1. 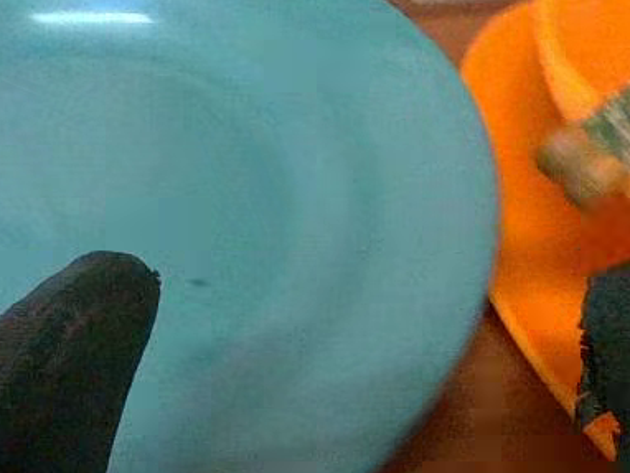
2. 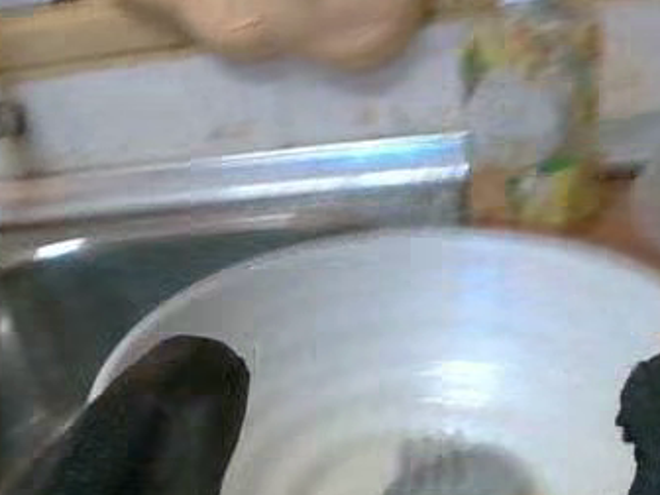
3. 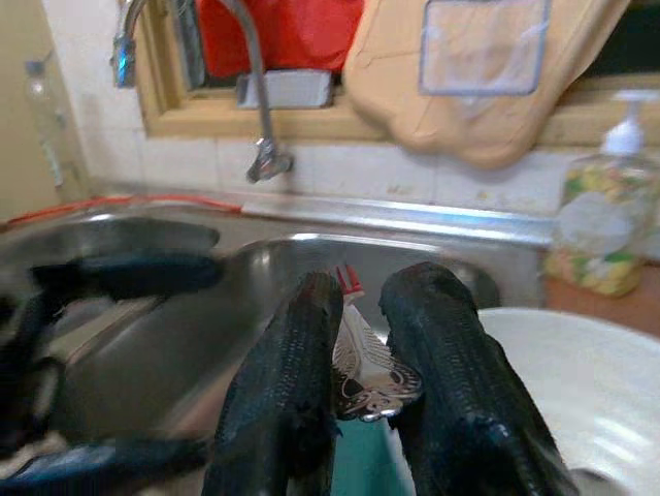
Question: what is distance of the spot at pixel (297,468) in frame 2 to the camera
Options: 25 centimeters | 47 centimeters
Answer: 25 centimeters

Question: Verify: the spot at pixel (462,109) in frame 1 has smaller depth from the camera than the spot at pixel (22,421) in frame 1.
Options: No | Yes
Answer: No

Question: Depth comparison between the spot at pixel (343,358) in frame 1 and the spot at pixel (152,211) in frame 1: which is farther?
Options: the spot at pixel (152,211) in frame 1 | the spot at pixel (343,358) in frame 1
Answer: the spot at pixel (152,211) in frame 1

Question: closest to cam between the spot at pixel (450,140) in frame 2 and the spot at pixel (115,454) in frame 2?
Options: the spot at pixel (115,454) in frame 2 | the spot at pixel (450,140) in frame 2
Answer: the spot at pixel (115,454) in frame 2

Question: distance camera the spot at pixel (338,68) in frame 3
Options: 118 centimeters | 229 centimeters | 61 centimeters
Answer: 61 centimeters

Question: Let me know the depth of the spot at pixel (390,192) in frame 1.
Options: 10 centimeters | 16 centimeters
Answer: 16 centimeters

